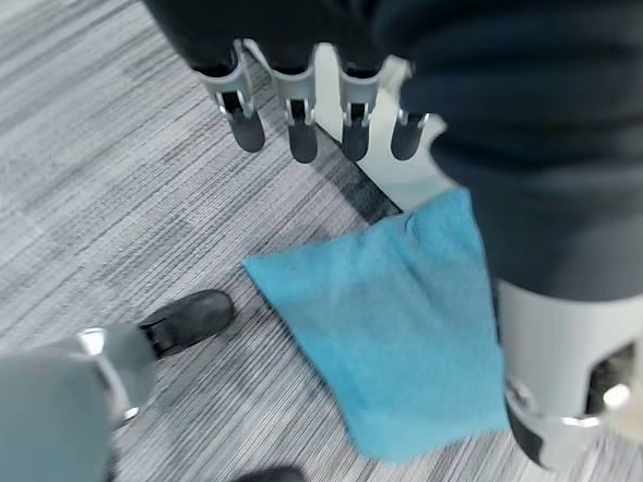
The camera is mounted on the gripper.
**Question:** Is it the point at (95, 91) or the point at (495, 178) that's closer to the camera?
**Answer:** The point at (495, 178) is in front.

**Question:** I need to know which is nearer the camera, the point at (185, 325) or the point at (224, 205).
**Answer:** The point at (185, 325) is nearer.

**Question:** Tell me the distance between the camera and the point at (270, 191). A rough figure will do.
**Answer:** Approximately 62 centimeters.

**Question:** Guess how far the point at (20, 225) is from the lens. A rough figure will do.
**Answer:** Around 54 centimeters.

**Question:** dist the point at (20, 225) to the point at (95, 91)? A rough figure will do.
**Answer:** About 25 centimeters.

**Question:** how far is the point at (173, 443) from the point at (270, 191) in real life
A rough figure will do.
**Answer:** Approximately 42 centimeters.

